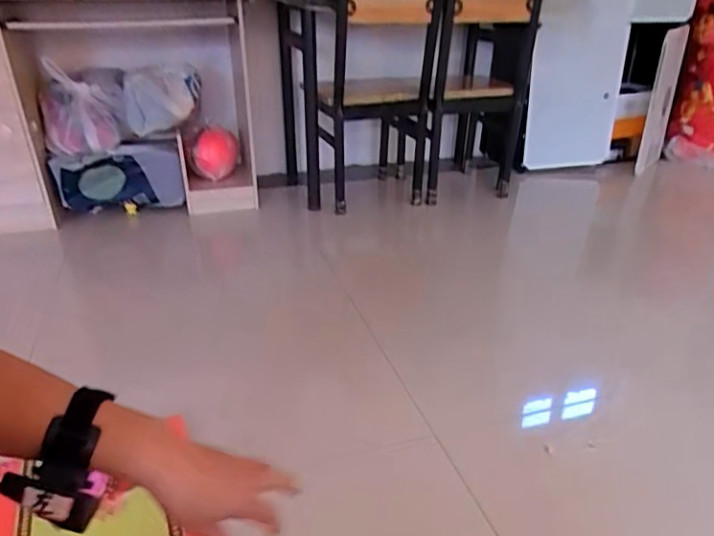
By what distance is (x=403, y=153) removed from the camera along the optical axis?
229.8cm

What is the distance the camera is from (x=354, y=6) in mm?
1345

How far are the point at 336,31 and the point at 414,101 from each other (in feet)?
1.697

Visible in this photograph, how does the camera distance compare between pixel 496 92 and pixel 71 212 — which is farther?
pixel 496 92

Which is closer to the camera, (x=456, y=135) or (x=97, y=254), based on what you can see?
(x=97, y=254)

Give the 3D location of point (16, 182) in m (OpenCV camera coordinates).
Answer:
(-0.990, -0.245, 1.612)

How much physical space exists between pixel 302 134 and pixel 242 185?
1.093ft

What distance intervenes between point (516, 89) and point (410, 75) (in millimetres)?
581

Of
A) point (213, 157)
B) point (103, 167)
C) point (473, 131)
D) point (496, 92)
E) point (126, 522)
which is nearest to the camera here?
point (126, 522)

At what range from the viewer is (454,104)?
7.045ft

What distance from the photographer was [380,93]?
1861 millimetres

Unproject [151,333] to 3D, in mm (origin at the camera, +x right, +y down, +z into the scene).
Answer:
(-857, 274, 2271)

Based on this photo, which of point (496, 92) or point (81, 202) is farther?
point (496, 92)

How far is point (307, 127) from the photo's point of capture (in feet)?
6.693

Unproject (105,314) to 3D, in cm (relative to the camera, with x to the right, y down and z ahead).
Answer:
(-101.1, 19.1, 219.2)

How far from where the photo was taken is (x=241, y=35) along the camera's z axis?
167.0 cm

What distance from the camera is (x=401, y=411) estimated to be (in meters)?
1.328

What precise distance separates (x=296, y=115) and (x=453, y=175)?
884mm

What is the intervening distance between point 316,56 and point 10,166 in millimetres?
951

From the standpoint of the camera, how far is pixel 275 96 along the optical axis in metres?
2.058

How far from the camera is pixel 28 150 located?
1.663 metres

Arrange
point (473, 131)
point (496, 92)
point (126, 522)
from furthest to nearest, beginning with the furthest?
point (473, 131)
point (496, 92)
point (126, 522)

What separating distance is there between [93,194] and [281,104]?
0.731m
